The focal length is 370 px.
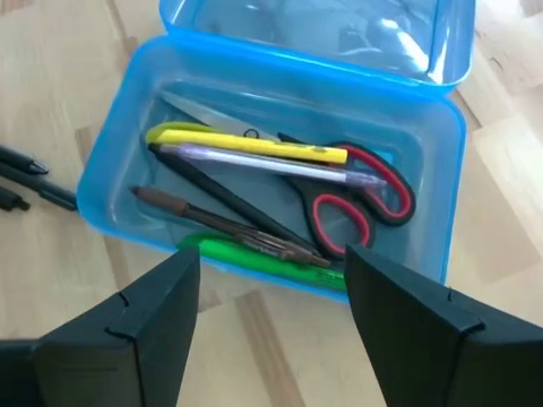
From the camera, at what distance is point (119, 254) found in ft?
0.782

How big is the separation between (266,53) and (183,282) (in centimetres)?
19.9

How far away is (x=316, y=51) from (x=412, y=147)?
10.2cm

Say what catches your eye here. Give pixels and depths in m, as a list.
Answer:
- blue box lid (339,33): 0.289 m

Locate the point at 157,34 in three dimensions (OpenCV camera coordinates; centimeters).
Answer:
(-9.0, -13.4, 28.5)

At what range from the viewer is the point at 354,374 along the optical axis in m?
0.225

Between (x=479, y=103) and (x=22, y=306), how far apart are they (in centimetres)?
34.4

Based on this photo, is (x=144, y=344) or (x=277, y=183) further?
(x=277, y=183)

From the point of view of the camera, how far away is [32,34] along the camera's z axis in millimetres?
283

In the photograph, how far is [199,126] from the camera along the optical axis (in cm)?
25.1

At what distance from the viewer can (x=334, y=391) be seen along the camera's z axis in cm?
22.2

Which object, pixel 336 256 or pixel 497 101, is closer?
pixel 336 256

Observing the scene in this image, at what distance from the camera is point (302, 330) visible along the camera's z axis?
23.0 centimetres

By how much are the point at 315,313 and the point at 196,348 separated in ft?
0.252

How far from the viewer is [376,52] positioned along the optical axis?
0.284 m

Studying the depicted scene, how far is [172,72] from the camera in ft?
0.870

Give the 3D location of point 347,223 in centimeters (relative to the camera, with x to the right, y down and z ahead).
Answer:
(4.9, 1.3, 24.3)
